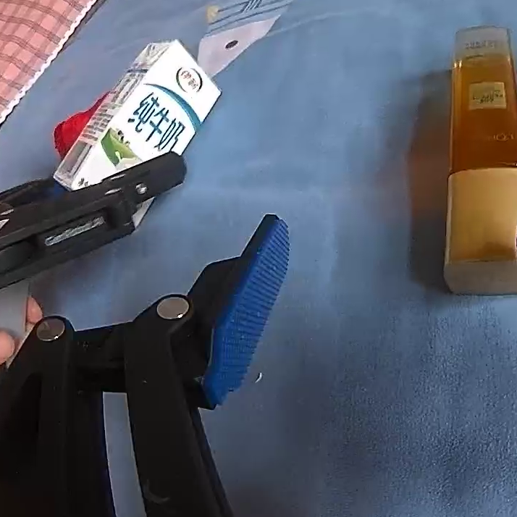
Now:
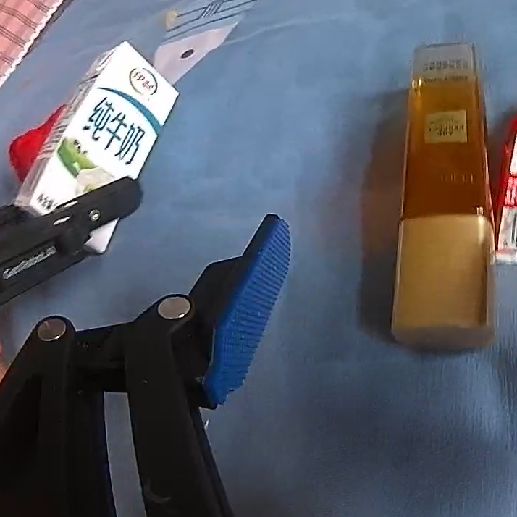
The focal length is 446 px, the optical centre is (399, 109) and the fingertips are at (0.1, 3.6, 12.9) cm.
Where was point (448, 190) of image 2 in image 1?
[492, 149]
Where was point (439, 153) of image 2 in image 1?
[482, 119]
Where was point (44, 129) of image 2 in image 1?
[90, 113]
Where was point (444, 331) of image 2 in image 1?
[492, 272]
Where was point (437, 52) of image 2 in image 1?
[476, 34]
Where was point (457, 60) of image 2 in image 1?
[494, 41]
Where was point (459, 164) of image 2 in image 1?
[500, 127]
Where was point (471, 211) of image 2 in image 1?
[513, 165]
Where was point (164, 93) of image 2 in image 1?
[208, 90]
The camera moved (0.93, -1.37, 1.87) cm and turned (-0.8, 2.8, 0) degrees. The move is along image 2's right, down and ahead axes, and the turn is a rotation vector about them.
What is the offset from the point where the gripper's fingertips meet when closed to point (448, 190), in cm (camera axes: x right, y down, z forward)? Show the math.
In image 1: (492, 149)
Lens distortion: small
Corrected for the turn = (492, 149) rotated by (0.8, -2.8, 0) degrees = (469, 142)
Disparity in y = 142 - 190 = -48 px
Pixels from centre = 142 - 109 = 33 px
Depth = (focal length * move down - pixels from centre * move ahead) / disparity = (446 * (-1.37) - 33 * 1.87) / (-48) = (-611.02 - 61.71) / (-48) = -672.73 / (-48) = 14.0 cm
Right of the camera = (x - centre x) * depth / focal length = (448 - 399) * 14.0 / 446 = 1.5 cm
Down from the camera = (y - centre y) * depth / focal length = (190 - 109) * 14.0 / 446 = 2.5 cm
From the fingertips = (right, down, depth) - fingertips = (1.5, 2.5, 14.0) - (0.1, 3.6, 12.9) = (1.4, -1.1, 1.1) cm
Would the fingertips close on that exact spot? maybe
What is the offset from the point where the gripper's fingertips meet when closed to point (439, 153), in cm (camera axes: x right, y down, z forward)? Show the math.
In image 1: (482, 119)
Lens distortion: small
Corrected for the turn = (482, 119) rotated by (0.8, -2.8, 0) degrees = (460, 113)
Disparity in y = 113 - 153 = -40 px
Pixels from centre = 113 - 109 = 4 px
Depth = (focal length * move down - pixels from centre * move ahead) / disparity = (446 * (-1.37) - 4 * 1.87) / (-40) = (-611.02 - 7.48) / (-40) = -618.5 / (-40) = 15.5 cm
Right of the camera = (x - centre x) * depth / focal length = (439 - 399) * 15.5 / 446 = 1.4 cm
Down from the camera = (y - centre y) * depth / focal length = (153 - 109) * 15.5 / 446 = 1.5 cm
From the fingertips = (right, down, depth) - fingertips = (1.4, 1.5, 15.5) - (0.1, 3.6, 12.9) = (1.3, -2.1, 2.6) cm
Would the fingertips close on that exact spot? no
